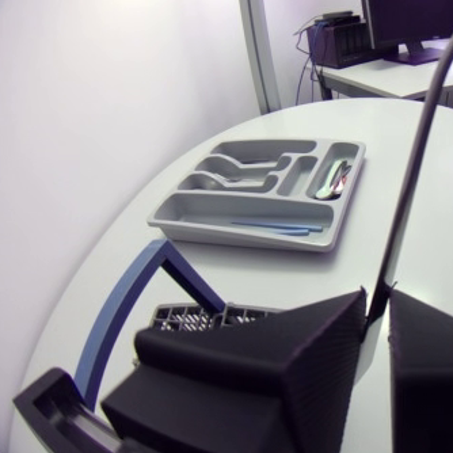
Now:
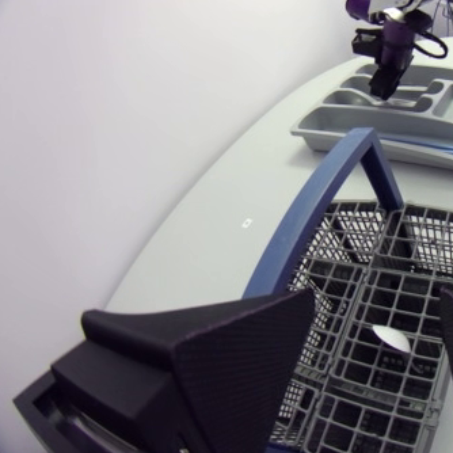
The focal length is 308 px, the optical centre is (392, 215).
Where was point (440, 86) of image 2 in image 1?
[288, 160]
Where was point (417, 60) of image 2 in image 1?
[269, 134]
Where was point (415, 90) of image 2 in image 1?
[266, 167]
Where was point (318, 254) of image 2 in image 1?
hidden
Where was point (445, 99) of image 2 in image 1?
[292, 174]
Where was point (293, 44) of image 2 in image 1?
[159, 122]
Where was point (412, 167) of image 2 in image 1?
[261, 252]
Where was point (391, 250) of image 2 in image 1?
hidden
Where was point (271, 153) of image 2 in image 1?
[136, 244]
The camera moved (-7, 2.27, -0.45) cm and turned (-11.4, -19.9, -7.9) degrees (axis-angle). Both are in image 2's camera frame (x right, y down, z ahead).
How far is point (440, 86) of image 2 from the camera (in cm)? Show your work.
Match in image 1: (288, 160)
Lens distortion: too large to triangulate
Depth ≈ 55.8 cm
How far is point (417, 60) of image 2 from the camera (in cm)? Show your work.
Match in image 1: (269, 134)
Lens distortion: too large to triangulate
Depth ≈ 75.8 cm
